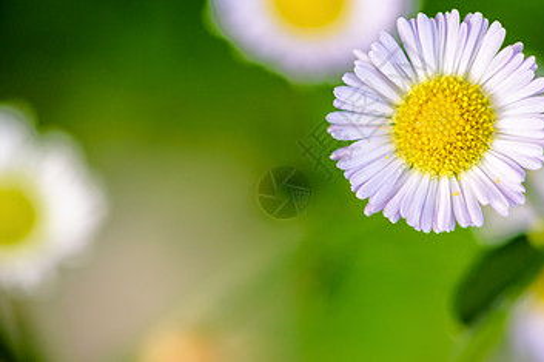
Query: Compared to 3 cm, is the white daisy flower seen at <441, 122> wider? Reply YES or NO.
Result: NO.
Query: Compute the depth of the white daisy flower seen at <441, 122> in camera coordinates.
Result: 9.2 cm.
